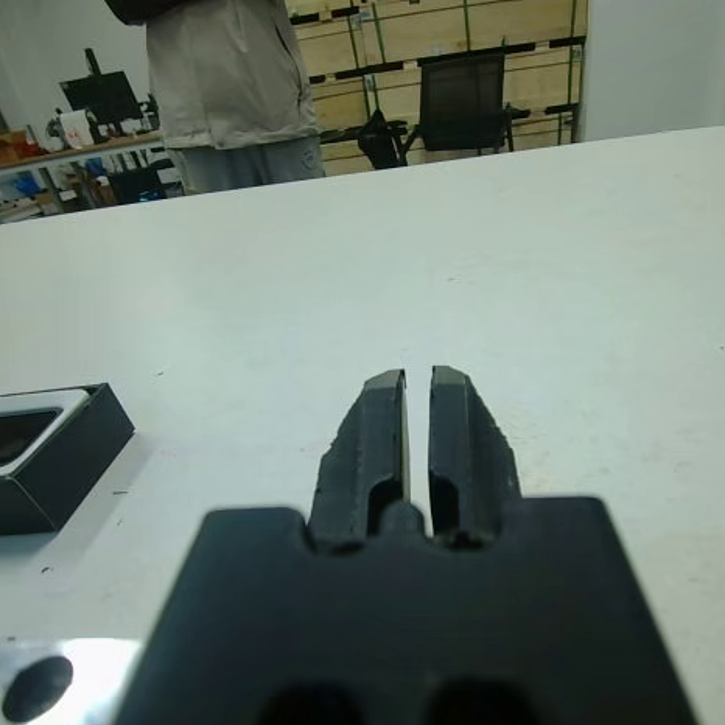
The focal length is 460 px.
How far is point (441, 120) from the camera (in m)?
2.233
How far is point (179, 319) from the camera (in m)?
0.261
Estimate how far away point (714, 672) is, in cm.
8.2
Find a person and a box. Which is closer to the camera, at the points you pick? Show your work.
Person: pixel (221, 78), depth ≈ 113.2 cm
Box: pixel (13, 458), depth ≈ 13.2 cm
Depths: 13.2 < 113.2
Closer: box
